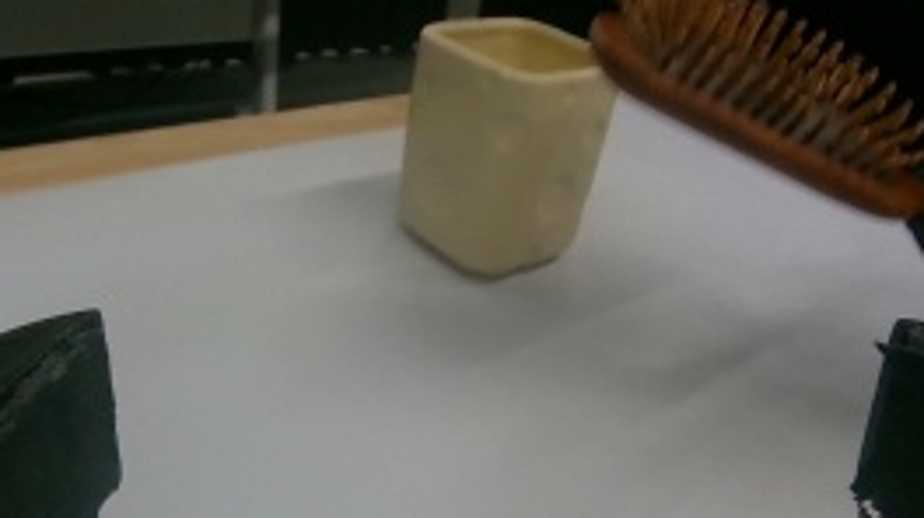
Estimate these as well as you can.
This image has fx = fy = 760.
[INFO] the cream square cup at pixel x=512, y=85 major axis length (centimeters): 14.4
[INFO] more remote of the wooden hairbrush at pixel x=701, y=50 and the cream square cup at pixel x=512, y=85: cream square cup
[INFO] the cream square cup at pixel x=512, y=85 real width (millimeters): 96
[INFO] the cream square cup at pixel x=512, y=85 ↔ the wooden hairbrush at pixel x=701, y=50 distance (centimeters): 8.8
